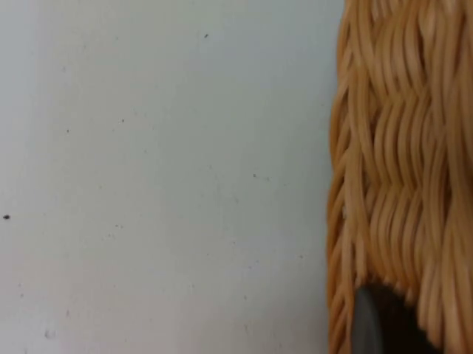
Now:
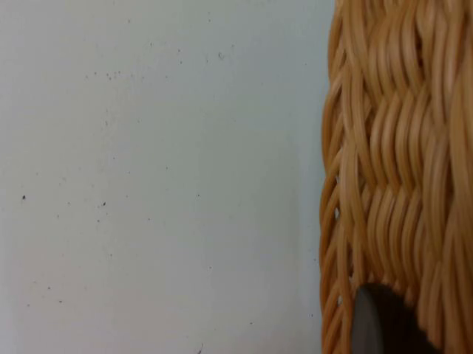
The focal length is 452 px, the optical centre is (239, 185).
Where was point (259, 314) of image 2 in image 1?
out of view
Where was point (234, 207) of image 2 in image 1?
out of view
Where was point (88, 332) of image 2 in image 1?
out of view
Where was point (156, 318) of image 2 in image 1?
out of view
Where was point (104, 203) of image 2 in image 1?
out of view
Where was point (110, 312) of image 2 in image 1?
out of view
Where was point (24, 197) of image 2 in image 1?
out of view
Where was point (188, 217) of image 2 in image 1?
out of view
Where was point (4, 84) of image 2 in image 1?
out of view
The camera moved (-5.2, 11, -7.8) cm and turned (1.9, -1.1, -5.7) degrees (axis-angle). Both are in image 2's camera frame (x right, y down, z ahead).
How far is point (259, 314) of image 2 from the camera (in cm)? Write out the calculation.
In image 1: out of view, so can't triangulate
Depth: about 24.3 cm
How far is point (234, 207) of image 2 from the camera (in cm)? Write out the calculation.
In image 1: out of view, so can't triangulate
Depth: about 23.3 cm
